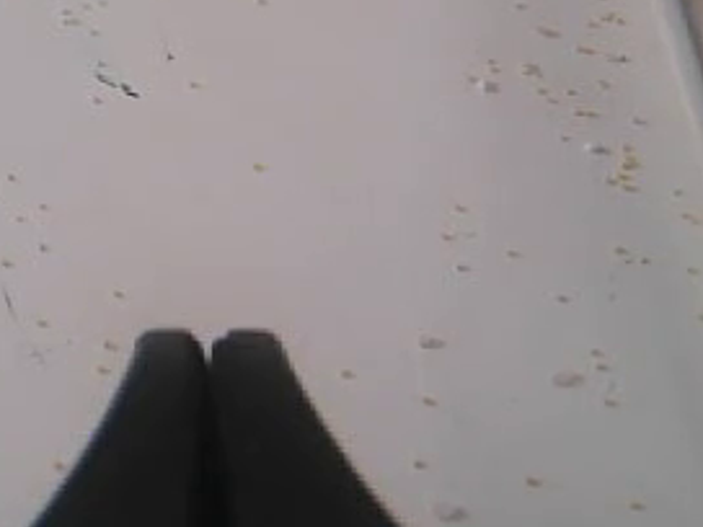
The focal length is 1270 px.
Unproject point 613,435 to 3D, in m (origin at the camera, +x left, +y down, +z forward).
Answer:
(-0.050, 0.032, 0.265)

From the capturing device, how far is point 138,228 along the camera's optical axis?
0.943 ft

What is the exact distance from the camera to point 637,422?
26.6 centimetres

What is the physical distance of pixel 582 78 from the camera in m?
0.325

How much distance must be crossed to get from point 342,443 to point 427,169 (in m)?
0.075

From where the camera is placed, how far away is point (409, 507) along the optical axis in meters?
0.252

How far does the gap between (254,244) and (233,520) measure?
0.201m

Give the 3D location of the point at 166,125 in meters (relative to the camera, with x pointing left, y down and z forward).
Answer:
(0.045, -0.033, 0.308)

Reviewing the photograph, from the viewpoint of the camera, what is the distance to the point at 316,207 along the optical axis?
29.4 centimetres

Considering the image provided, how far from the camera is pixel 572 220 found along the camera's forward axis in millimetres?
297

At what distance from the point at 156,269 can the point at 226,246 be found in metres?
0.017

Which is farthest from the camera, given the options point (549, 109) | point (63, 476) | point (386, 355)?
point (549, 109)

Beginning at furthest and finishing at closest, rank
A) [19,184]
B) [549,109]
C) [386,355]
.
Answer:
[549,109] > [19,184] > [386,355]

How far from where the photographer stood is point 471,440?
26.1 cm

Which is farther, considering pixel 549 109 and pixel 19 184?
pixel 549 109

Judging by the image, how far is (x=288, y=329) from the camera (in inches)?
10.78

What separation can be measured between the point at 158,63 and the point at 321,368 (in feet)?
0.324

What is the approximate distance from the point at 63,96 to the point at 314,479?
0.237m

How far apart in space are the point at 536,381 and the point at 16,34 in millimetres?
159

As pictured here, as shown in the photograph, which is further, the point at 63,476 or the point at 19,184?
the point at 19,184

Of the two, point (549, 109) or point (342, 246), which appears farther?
point (549, 109)

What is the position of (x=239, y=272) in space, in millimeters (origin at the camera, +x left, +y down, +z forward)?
(25, 2, 282)

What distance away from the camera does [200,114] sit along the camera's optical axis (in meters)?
0.310
